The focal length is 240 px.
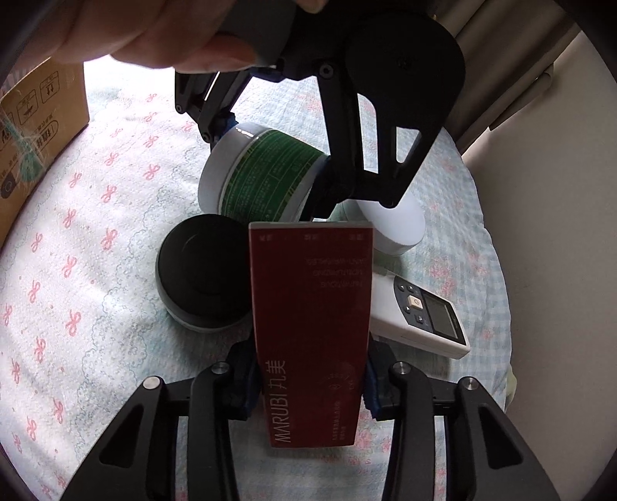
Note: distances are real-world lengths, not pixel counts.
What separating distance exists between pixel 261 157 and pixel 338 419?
0.396 ft

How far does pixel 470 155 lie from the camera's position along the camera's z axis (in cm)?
55.7

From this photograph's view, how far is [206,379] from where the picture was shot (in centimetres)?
6.5

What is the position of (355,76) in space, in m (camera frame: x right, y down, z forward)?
(0.016, -0.060, 0.060)

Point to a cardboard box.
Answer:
(34,112)

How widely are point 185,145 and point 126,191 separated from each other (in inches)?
2.55

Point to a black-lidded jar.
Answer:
[204, 269]

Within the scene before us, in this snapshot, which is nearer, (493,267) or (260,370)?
(260,370)

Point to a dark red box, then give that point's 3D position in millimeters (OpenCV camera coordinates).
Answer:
[312, 292], at (2, 11, 76)

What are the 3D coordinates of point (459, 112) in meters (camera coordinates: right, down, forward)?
(0.467, -0.445, 0.504)

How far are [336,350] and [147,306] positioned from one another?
0.10m

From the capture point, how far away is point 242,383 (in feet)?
0.23

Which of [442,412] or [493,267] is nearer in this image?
[442,412]

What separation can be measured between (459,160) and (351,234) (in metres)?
0.44

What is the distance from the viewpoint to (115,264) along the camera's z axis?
107 millimetres

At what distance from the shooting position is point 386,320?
0.404 ft

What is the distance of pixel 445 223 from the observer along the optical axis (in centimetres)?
24.7

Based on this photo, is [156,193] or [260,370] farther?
[156,193]

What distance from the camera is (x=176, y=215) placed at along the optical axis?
137 mm

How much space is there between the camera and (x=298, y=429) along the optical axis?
82 mm
